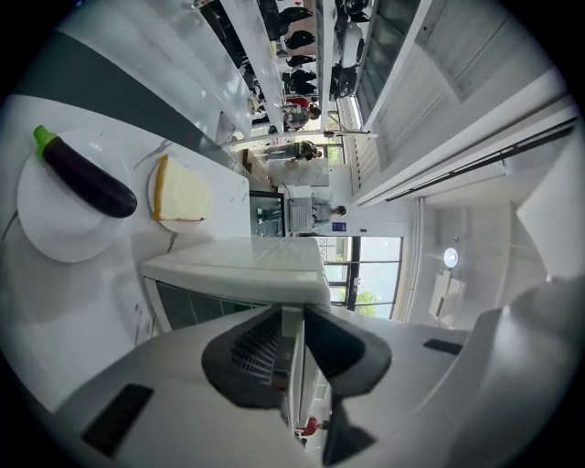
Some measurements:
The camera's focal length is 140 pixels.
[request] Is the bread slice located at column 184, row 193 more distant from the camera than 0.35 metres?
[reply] no
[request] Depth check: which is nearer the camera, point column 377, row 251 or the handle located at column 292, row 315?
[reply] Closer: the handle located at column 292, row 315
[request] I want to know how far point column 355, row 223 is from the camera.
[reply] It's 4.40 metres away.
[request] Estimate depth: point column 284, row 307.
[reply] Roughly 0.12 metres.
